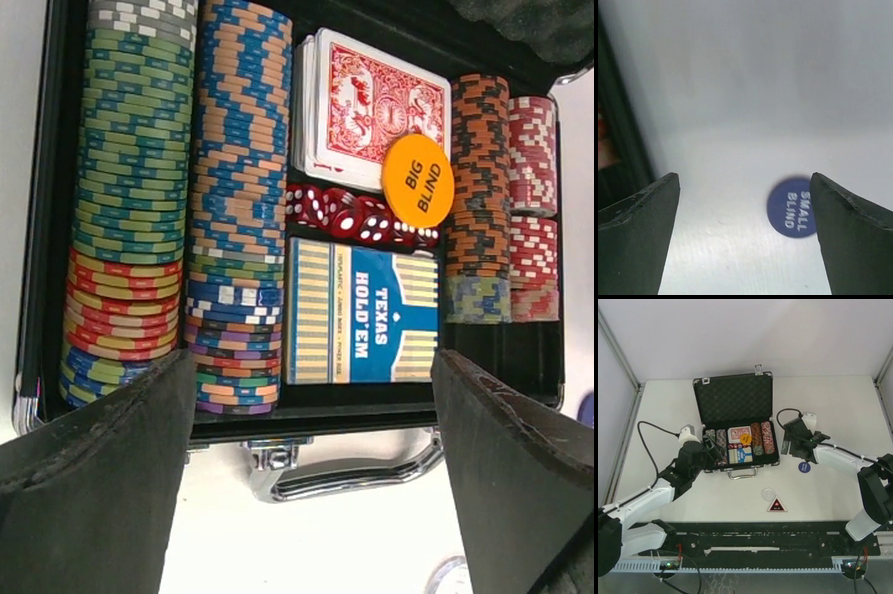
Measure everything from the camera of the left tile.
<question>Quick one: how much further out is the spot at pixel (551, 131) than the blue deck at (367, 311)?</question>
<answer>About 5.3 cm.</answer>
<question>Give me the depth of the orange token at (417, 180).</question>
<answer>About 27.3 cm.</answer>
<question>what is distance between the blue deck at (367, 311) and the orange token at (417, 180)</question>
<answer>About 7.5 cm.</answer>
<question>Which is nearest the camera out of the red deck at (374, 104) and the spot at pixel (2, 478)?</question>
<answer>The spot at pixel (2, 478).</answer>
